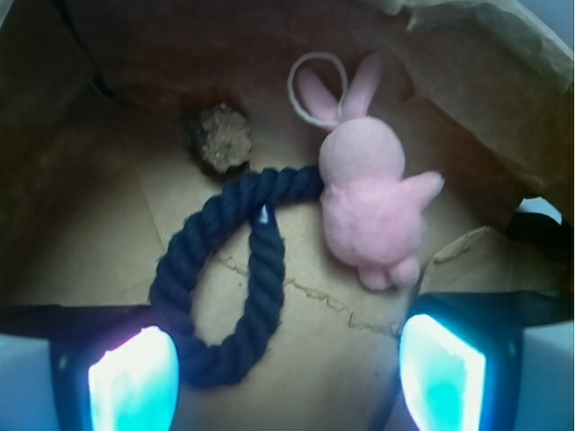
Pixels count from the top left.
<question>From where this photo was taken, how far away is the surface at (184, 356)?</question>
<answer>About 11.0 centimeters</answer>
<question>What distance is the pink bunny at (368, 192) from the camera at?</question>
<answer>About 11.2 centimeters</answer>
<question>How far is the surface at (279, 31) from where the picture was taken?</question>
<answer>About 12.3 centimeters</answer>
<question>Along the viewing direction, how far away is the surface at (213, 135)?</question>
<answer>About 13.0 centimeters</answer>
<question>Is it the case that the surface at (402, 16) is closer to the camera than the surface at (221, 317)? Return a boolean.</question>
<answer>True</answer>
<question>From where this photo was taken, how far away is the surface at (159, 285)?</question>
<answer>About 11.2 centimeters</answer>
